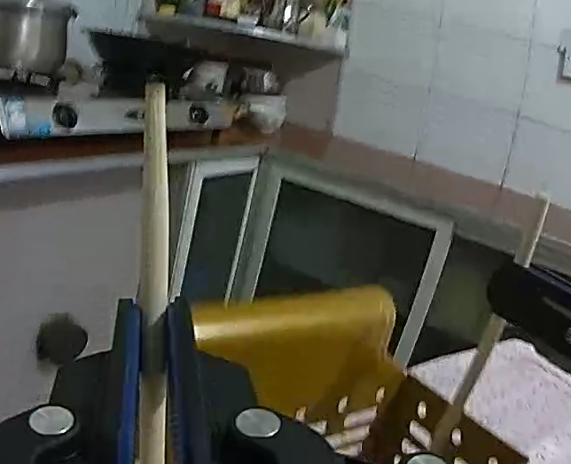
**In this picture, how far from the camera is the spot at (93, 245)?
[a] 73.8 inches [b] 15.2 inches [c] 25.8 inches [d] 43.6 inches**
d

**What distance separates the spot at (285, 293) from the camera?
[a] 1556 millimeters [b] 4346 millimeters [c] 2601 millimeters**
a

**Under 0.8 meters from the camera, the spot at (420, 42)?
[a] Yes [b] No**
b

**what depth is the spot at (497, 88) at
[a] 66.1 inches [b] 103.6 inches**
a

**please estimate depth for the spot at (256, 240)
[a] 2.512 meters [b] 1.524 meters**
b

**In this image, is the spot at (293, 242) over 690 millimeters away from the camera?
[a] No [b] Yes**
b

